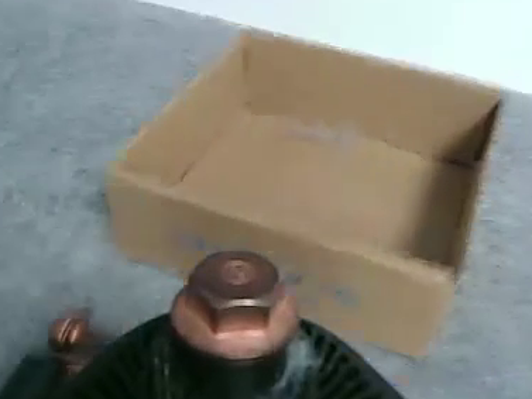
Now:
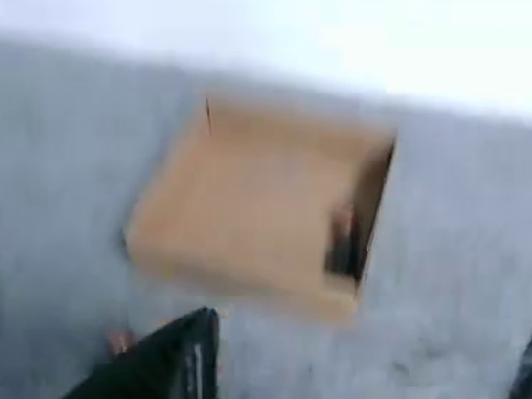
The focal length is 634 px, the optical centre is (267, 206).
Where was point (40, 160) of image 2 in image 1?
[14, 103]
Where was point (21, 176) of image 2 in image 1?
out of view
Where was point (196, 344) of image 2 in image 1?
on the gripper
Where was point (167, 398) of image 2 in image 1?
on the gripper
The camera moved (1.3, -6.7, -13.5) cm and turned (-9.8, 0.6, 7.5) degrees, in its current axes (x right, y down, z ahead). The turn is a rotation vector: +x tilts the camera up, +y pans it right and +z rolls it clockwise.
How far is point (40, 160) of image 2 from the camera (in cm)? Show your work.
Match in image 1: (14, 103)
Lens distortion: small
With the camera's turn undone = (14, 103) rotated by (9.8, -0.6, -7.5) degrees = (-23, 24)
Disparity in y = 24 - 160 = -136 px
Pixels from centre = 24 - 206 = -182 px
Depth = (focal length * move down - pixels from centre * move ahead) / disparity = (634 * (-6.7) - (-182) * (-13.5)) / (-136) = (-4247.8 - 2457) / (-136) = -6704.8 / (-136) = 49.3 cm
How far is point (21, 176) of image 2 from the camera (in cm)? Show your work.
Match in image 1: out of view, so can't triangulate
Depth ~ 48.5 cm
